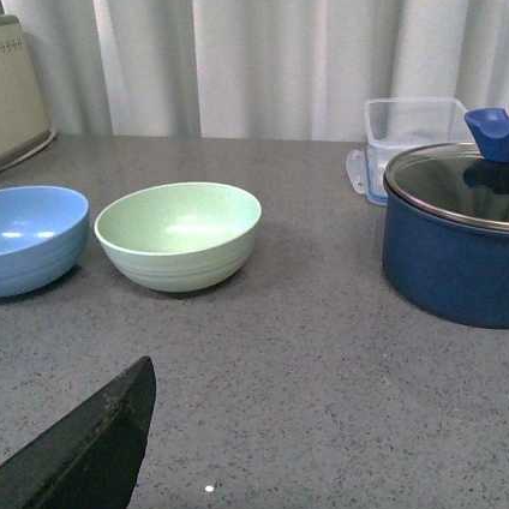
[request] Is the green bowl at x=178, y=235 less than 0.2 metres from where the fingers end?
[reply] no
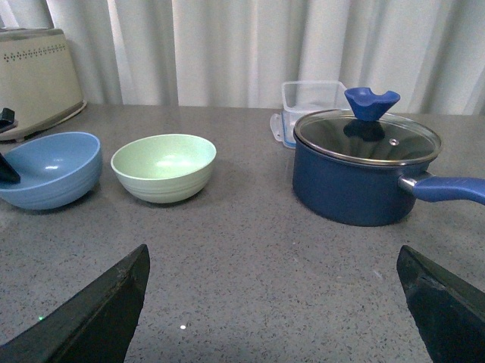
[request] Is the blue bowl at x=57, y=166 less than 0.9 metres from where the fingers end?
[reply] yes
